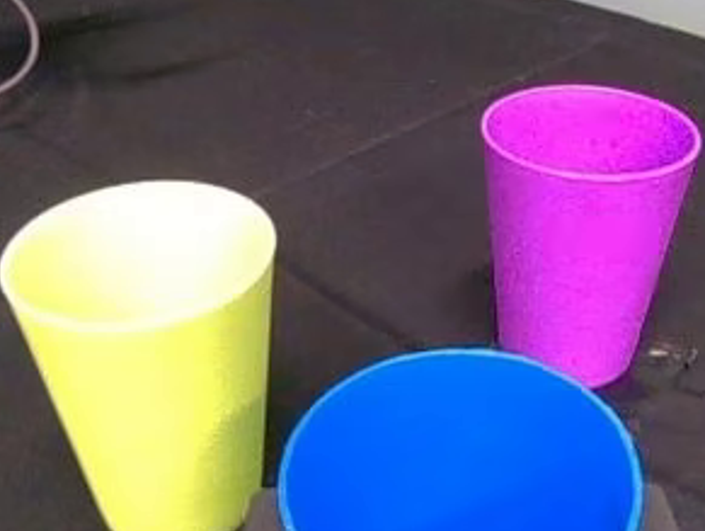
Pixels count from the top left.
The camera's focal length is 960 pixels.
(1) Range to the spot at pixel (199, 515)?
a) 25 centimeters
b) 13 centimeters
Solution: a)
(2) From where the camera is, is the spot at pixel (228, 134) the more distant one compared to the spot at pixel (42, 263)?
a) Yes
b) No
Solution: a)
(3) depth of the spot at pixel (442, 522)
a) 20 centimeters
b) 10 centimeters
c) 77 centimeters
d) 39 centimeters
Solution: a)
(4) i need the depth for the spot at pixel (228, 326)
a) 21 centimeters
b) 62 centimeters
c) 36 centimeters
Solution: a)
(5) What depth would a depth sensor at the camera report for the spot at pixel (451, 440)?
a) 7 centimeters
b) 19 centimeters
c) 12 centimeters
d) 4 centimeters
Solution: b)
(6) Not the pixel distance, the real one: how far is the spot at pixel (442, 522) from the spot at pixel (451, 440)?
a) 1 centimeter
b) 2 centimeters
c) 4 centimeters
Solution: b)
